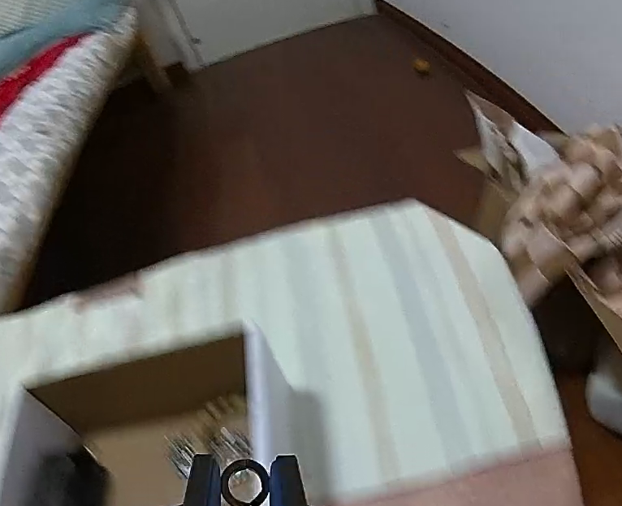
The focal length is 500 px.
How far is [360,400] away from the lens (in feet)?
1.02

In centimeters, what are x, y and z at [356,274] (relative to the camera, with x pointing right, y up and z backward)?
(3.5, -1.6, -38.5)

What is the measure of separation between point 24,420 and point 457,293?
31.5cm

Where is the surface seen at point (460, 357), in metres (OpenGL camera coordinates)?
(0.099, -0.065, -0.313)

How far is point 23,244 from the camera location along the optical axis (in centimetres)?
68.1

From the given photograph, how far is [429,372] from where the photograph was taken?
31.2 cm

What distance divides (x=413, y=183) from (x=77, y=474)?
42.01 inches

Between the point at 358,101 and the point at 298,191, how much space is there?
1.598 feet

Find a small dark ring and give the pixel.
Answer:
(245, 487)

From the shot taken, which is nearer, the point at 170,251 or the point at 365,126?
the point at 170,251

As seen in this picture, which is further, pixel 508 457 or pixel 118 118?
pixel 118 118

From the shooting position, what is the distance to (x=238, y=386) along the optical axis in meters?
0.32

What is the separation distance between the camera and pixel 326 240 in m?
0.42

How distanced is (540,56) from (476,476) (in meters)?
1.12

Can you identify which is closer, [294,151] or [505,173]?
[505,173]

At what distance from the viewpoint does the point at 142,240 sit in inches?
52.15

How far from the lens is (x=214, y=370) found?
30.7 centimetres

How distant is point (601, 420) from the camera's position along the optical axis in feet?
2.12
